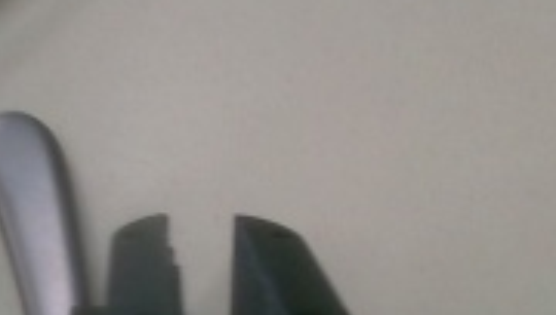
Camera-to-utensil at (x=32, y=211) range, in millimeters? No need to be exact.
Answer: 137 millimetres
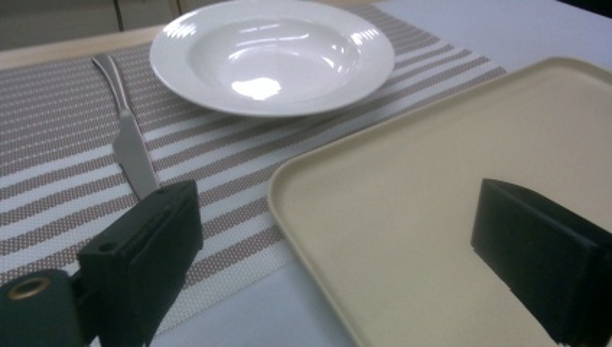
Camera-to-surface at (x=516, y=284) range, in millimeters? No need to be exact.
Answer: 79 millimetres
